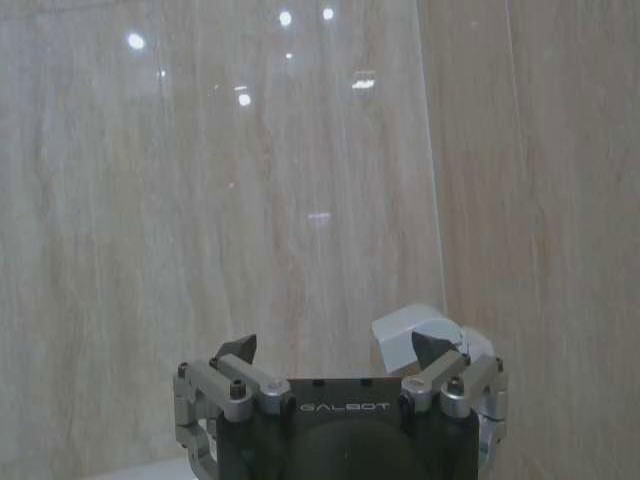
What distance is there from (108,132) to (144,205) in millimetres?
126

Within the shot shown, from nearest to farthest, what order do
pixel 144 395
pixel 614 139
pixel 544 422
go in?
pixel 614 139
pixel 544 422
pixel 144 395

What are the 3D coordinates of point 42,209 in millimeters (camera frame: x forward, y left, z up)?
(588, 516, 52)

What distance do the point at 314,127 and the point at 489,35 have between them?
29.6cm

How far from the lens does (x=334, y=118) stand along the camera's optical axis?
0.59 m

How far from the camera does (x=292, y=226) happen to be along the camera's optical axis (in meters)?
0.58

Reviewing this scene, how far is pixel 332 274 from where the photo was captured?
1.890 ft

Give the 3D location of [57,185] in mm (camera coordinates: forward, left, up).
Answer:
(590, 491, 86)

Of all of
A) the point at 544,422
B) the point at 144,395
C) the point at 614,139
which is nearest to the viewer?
the point at 614,139

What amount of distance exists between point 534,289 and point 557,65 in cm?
16.8

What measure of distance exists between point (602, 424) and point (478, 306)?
204 mm

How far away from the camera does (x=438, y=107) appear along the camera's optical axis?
553mm

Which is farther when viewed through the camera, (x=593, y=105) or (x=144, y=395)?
(x=144, y=395)

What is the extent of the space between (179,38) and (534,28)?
0.57 meters

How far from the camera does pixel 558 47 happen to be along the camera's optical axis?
29.4cm

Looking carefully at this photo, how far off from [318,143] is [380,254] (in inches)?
7.36

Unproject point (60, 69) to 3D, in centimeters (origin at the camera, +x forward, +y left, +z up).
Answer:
(60.3, 49.6, 25.1)

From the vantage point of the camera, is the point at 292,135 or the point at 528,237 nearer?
the point at 528,237

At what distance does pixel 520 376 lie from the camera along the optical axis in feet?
1.26

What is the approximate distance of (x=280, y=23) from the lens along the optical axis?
0.60m

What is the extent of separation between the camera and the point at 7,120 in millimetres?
598

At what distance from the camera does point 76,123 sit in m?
0.60

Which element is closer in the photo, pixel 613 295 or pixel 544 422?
pixel 613 295
